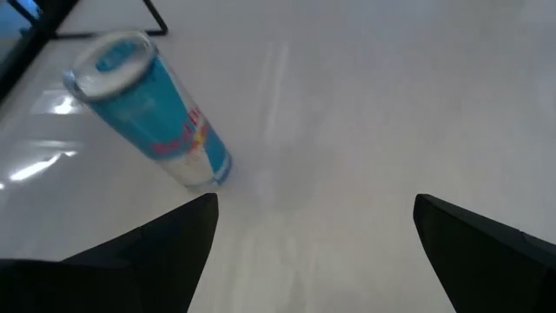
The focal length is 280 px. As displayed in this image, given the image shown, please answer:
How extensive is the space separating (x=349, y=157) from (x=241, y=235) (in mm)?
114

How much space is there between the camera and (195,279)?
0.09 metres

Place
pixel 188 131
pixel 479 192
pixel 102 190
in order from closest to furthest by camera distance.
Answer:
1. pixel 188 131
2. pixel 479 192
3. pixel 102 190

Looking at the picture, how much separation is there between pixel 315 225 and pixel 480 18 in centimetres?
28.4

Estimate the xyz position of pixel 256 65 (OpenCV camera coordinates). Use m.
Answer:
(-0.027, -0.107, 0.321)

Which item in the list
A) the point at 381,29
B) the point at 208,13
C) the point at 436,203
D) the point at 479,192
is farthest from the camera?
the point at 208,13

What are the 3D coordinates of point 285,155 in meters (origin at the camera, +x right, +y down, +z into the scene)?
(0.005, -0.004, 0.261)

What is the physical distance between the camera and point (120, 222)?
0.26 metres

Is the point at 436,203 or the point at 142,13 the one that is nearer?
the point at 436,203

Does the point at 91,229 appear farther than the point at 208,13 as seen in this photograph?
No

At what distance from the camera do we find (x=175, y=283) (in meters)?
0.08

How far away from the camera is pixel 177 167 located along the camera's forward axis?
213 mm

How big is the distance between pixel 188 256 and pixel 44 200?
292mm

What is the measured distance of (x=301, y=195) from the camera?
240 mm

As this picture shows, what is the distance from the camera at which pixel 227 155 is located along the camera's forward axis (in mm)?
257

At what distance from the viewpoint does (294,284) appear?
208 millimetres

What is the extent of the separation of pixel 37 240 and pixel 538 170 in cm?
43.8

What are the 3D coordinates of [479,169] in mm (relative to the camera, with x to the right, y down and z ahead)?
(160, 8, 224)

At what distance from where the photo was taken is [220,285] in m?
0.22

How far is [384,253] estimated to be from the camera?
8.18 inches

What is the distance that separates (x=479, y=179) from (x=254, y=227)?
0.606 feet

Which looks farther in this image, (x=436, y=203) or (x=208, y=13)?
(x=208, y=13)

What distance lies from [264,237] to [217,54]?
0.23 meters
